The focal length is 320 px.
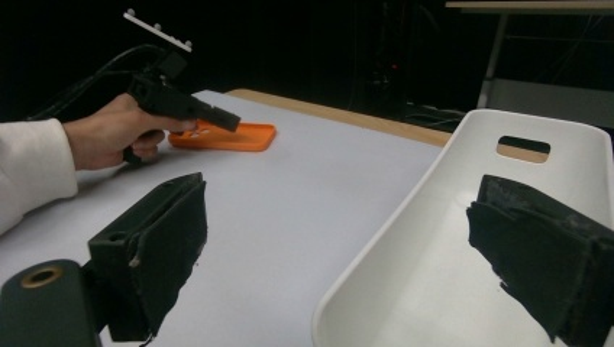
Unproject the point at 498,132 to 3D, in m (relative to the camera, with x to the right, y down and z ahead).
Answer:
(0.176, -0.037, 0.287)

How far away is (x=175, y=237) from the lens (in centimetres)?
7.9

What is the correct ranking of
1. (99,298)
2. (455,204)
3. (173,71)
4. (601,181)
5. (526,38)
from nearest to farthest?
(99,298), (601,181), (455,204), (173,71), (526,38)

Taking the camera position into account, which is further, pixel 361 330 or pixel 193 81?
pixel 193 81

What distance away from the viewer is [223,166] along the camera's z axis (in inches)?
16.10

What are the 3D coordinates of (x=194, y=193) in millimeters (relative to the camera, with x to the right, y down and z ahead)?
(-31, 6, 88)

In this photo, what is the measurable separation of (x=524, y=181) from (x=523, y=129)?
5.0 centimetres

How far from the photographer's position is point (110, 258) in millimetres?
62

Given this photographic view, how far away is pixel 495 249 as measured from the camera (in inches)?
3.26

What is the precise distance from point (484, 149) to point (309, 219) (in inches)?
7.15

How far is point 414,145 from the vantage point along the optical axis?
1.441ft

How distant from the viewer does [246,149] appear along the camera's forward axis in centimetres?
44.1

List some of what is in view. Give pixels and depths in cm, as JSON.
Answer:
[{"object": "long white tray", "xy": [435, 180], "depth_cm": 21.8}, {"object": "case", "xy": [242, 135], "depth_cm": 48.7}]

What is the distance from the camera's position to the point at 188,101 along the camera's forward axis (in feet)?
1.246

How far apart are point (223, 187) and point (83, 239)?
144 millimetres

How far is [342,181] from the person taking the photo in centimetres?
36.9

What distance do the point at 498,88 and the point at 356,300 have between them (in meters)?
1.716

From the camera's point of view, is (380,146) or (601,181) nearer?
(601,181)
